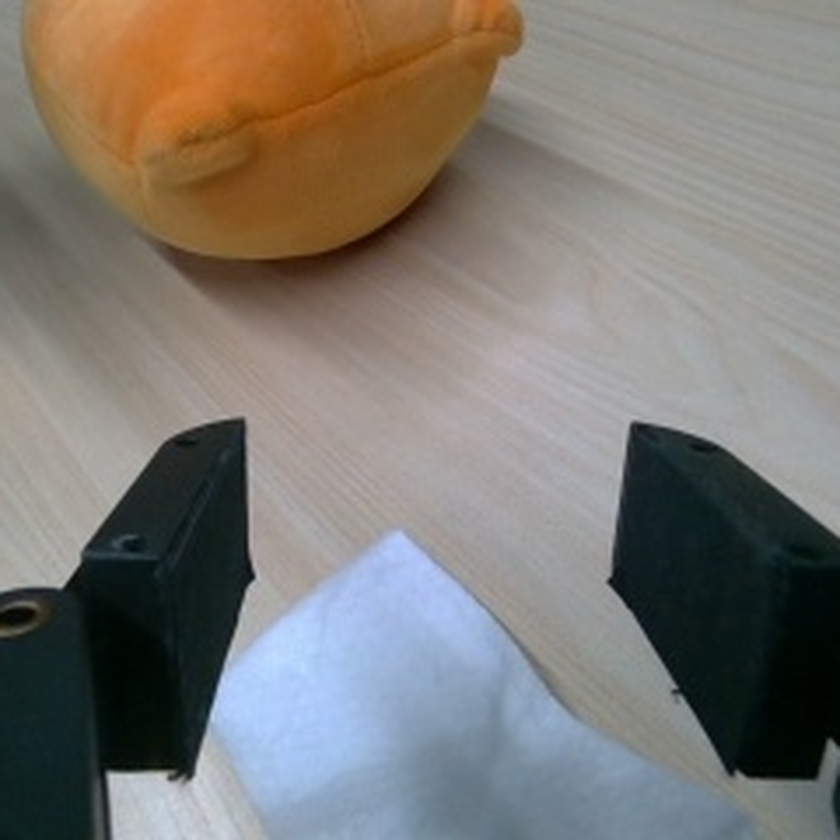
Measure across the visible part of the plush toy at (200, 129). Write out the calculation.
Physical size ≈ 11.9 cm
Opposite edges: (47, 129), (467, 129)
Size in the image = 467 - 47 = 420 px
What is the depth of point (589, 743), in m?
0.130
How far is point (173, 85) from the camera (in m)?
0.181
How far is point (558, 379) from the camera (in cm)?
19.6
